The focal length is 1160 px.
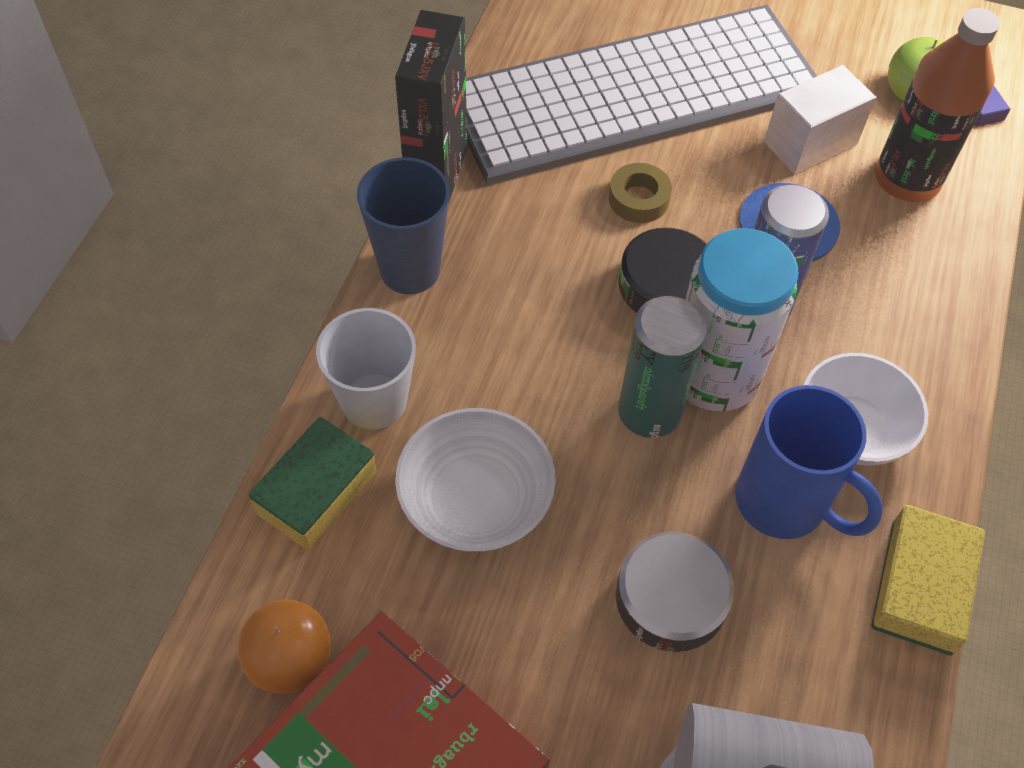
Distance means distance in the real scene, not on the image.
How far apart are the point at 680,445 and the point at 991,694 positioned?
1102 millimetres

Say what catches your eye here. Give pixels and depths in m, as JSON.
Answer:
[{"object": "box", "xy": [434, 93], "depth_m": 0.947}, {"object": "can", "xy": [658, 265], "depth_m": 1.003}]

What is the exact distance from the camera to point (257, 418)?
199.6 cm

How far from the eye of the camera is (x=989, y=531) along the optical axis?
1915 millimetres

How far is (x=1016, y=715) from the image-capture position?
1.757 metres

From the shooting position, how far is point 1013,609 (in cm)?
184.5

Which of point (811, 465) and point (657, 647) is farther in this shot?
point (811, 465)

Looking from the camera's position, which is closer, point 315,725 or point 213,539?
point 315,725

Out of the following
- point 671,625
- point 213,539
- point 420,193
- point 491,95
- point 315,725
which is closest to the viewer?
point 315,725

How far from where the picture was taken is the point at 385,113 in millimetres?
2375

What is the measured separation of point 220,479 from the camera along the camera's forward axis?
1934 millimetres

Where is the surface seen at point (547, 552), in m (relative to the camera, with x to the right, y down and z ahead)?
(0.028, 0.131, 0.899)

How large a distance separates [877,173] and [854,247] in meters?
0.092

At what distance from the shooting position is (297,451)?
0.902 m

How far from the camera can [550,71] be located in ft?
3.767

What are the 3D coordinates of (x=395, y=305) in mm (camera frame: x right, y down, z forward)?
(-103, -69, 1017)

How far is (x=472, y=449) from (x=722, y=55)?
50.9 centimetres

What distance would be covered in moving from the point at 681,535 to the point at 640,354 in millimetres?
140
